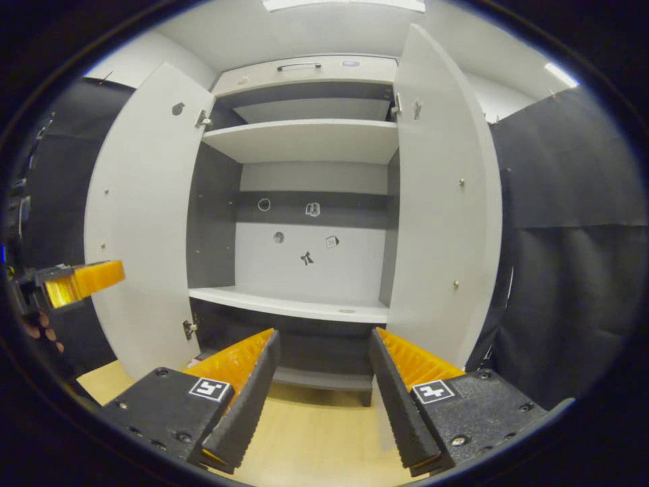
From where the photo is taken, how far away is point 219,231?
569mm

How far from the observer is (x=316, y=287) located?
2.122ft

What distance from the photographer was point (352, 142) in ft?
1.497

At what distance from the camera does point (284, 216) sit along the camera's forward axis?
647 mm

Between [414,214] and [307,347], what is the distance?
493 millimetres

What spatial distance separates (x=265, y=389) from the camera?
0.305ft

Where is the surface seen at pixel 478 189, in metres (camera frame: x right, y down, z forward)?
(0.105, -0.043, 0.117)

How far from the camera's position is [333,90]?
41.0 cm

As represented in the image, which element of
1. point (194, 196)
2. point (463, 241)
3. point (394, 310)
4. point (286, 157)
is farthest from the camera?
point (286, 157)

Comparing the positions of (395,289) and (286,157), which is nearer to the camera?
(395,289)

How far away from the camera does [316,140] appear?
0.457 meters

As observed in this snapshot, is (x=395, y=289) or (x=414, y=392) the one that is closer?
(x=414, y=392)

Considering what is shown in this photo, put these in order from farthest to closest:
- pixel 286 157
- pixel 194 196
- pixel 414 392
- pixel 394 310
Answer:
pixel 286 157
pixel 194 196
pixel 394 310
pixel 414 392

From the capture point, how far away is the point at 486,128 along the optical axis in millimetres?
102

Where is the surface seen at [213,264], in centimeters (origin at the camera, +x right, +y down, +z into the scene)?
(-31.2, 6.6, 54.9)

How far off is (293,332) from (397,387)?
0.569 metres

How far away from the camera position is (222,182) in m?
0.558

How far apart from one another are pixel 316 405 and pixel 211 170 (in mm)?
748

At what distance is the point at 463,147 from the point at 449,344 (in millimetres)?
176

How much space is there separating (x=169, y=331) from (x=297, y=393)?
1.238 ft

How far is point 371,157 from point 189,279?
1.929ft

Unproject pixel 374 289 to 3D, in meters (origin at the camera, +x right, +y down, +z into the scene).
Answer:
(0.150, 0.156, 0.619)

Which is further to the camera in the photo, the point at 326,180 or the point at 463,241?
the point at 326,180
